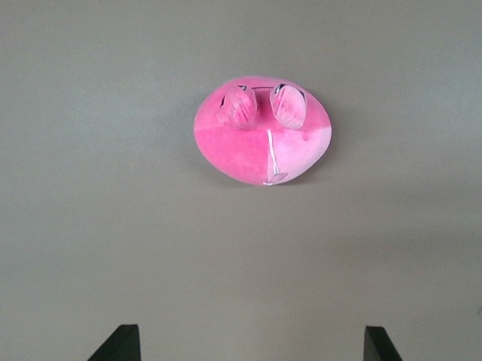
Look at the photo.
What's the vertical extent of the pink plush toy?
approximately 16.7 cm

